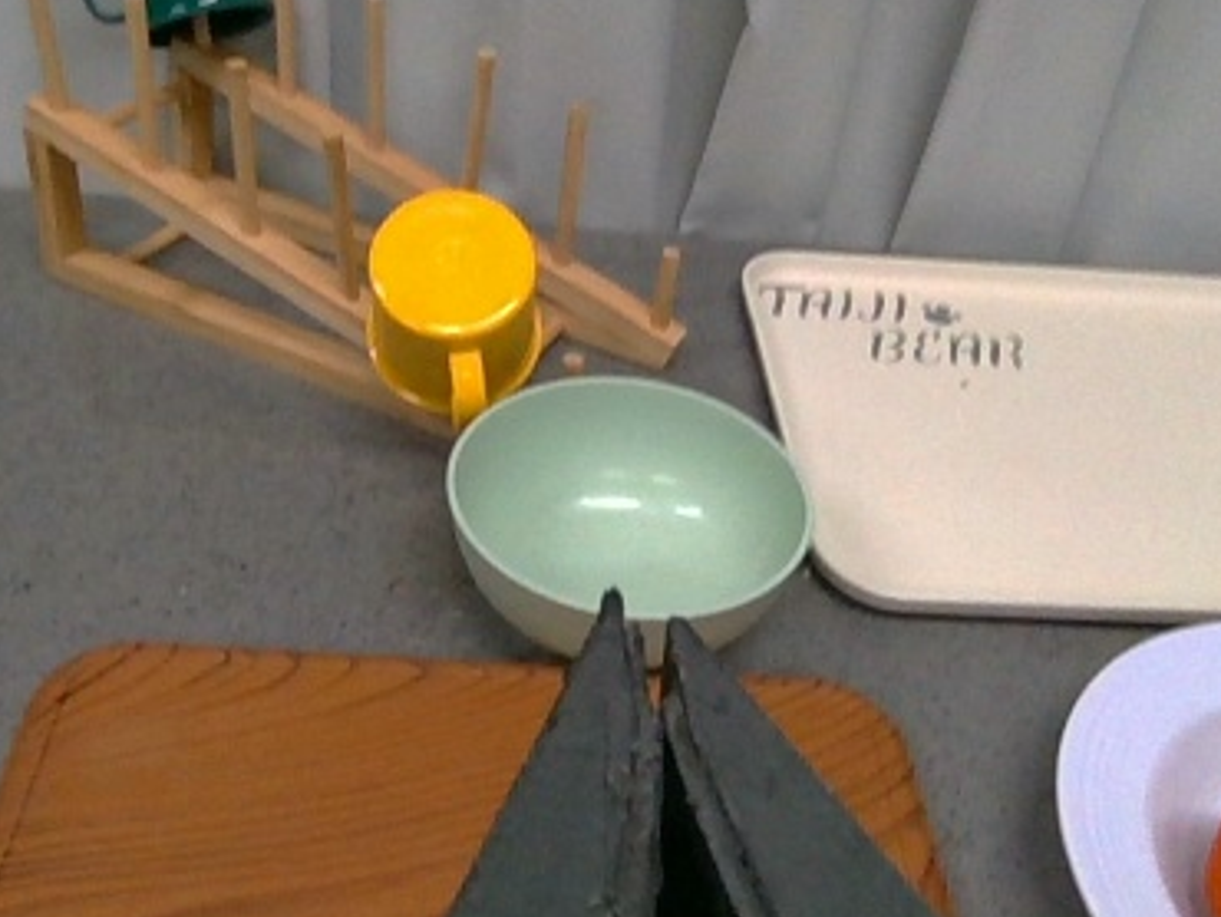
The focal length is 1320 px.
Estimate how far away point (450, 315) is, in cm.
51.9
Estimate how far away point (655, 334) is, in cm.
65.2
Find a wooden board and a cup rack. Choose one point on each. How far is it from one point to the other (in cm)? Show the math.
Wooden board: pixel (229, 842), depth ~ 41.1 cm
Cup rack: pixel (245, 219), depth ~ 62.6 cm
Offset across the image ~ 23.1 cm
Depth offset = 62.6 - 41.1 = 21.5 cm
Straight-line distance = sqrt(offset across the image**2 + depth offset**2) = sqrt(23.1**2 + 21.5**2) = 31.6 cm
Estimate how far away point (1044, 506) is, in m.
0.592
